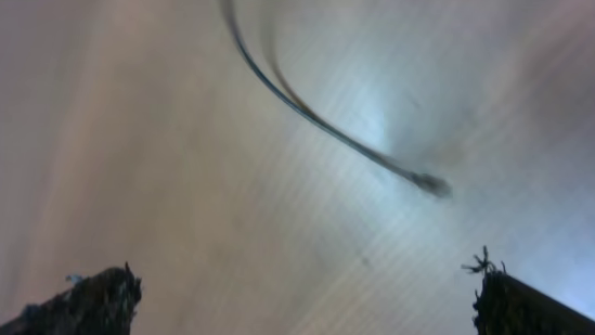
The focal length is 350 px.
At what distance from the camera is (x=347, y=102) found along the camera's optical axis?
0.286 meters

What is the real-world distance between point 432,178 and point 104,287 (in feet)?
0.795

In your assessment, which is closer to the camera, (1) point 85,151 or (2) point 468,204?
(2) point 468,204

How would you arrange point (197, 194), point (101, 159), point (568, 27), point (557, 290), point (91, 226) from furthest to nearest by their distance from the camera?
point (91, 226), point (101, 159), point (197, 194), point (557, 290), point (568, 27)

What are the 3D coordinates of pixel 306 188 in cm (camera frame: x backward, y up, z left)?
(-31.8, -1.8, -0.8)

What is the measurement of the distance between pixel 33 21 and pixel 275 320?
40.4cm

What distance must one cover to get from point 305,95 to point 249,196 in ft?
0.372

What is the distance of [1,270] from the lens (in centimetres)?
53.0

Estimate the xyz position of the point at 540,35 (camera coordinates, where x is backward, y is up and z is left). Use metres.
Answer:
(-0.223, 0.088, -0.162)

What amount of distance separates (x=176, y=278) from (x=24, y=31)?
0.312 m

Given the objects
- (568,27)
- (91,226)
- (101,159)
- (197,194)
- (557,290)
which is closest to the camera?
(568,27)

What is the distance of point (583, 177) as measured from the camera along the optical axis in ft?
0.756

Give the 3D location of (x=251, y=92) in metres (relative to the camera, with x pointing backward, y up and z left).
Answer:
(-0.320, 0.068, 0.041)

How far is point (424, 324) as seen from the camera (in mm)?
301

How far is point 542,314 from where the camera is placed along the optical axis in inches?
2.73

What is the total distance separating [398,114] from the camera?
0.272m

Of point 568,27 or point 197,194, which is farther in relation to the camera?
point 197,194

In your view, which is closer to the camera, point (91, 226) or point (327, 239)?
point (327, 239)

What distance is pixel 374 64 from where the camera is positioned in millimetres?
271

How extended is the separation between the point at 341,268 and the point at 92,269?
13.63 inches

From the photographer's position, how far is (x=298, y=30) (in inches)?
11.41

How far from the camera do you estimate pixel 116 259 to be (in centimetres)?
44.8

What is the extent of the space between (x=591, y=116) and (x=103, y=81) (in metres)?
0.447
